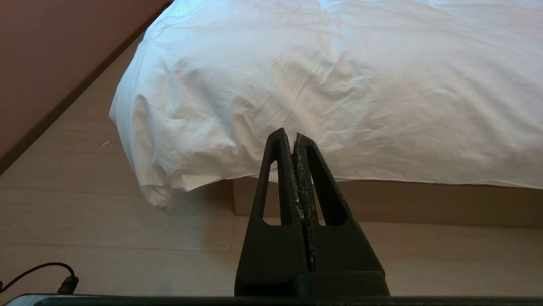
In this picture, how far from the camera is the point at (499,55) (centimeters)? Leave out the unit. 51.1
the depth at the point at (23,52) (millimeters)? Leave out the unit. 1054
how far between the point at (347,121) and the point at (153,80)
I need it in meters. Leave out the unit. 0.371
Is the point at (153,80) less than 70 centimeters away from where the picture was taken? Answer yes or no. Yes.
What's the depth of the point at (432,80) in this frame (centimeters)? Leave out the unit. 49.1
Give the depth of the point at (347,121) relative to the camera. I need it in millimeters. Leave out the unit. 509
